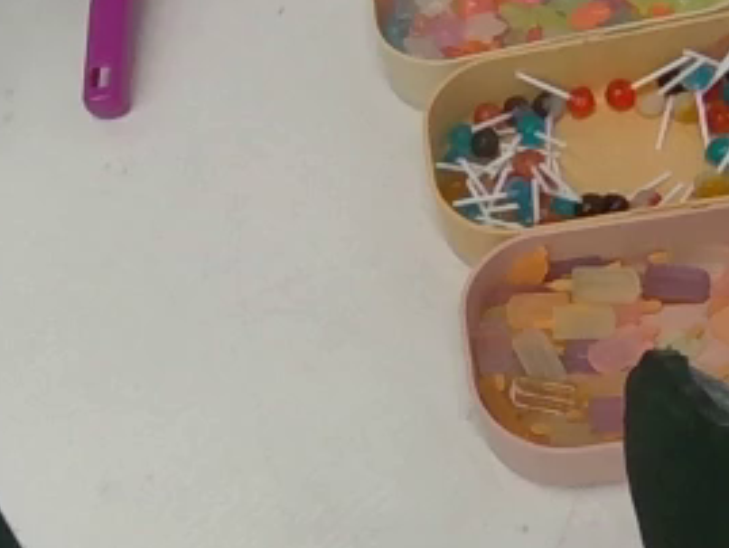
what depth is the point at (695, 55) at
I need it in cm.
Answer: 55.8 cm or so.
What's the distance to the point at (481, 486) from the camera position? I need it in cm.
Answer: Estimated at 49.3 cm.
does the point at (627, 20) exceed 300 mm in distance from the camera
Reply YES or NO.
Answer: YES
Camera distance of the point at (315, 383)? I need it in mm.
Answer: I'd estimate 532 mm.
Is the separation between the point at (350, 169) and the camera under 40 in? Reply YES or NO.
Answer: YES
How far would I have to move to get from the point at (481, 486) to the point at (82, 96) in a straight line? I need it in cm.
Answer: About 32.3 cm.
